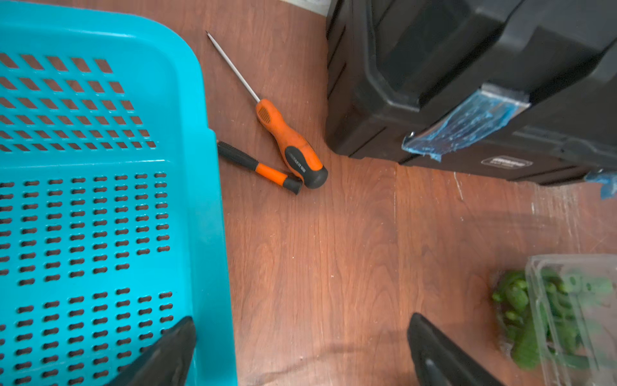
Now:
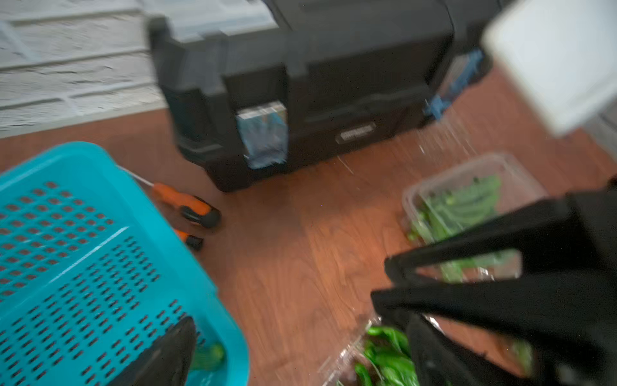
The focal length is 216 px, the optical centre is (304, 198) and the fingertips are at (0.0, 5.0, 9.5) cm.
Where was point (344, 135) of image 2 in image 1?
[498, 158]
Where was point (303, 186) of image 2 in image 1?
[411, 187]
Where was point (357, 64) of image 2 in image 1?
out of view
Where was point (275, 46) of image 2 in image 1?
out of view
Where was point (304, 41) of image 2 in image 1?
out of view
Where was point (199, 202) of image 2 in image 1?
[312, 151]
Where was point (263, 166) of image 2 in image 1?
[414, 152]
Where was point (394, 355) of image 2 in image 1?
out of view
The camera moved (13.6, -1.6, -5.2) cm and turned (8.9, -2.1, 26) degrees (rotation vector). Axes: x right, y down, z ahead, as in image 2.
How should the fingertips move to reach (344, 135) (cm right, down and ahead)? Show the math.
Match in image 1: (498, 158)
Lens distortion: small
With the camera's turn undone = (498, 158) rotated by (-8.9, 2.1, -26) degrees = (473, 109)
Disparity in x = 473 - 344 = 129 px
Pixels from centre = 473 - 304 = 169 px
Depth = (focal length · move right - pixels from centre · move ahead) / disparity = (216 · 13.6 - 169 · (-5.2)) / 129 = (2937.6 - (-878.8)) / 129 = 3816.4 / 129 = 29.6 cm
Right of the camera ≈ 5.4 cm
Down from the camera ≈ -8.0 cm
Offset = (right, down, depth) - fingertips = (5.4, -8.0, 29.6) - (0.0, 5.0, 9.5) = (5.4, -13.0, 20.1) cm
Between the fingers? no
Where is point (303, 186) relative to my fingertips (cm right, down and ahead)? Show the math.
Match in image 1: (411, 187)
Lens distortion: small
With the camera's turn undone = (411, 187) rotated by (-8.9, 2.1, -26) degrees = (411, 172)
Disparity in x = 411 - 303 = 108 px
Pixels from centre = 411 - 304 = 107 px
Depth = (focal length · move right - pixels from centre · move ahead) / disparity = (216 · 13.6 - 107 · (-5.2)) / 108 = (2937.6 - (-556.4)) / 108 = 3494 / 108 = 32.4 cm
Right of the camera ≈ -0.1 cm
Down from the camera ≈ -1.6 cm
Offset = (right, down, depth) - fingertips = (-0.1, -1.6, 32.4) - (0.0, 5.0, 9.5) = (-0.1, -6.6, 22.9) cm
Between the fingers? no
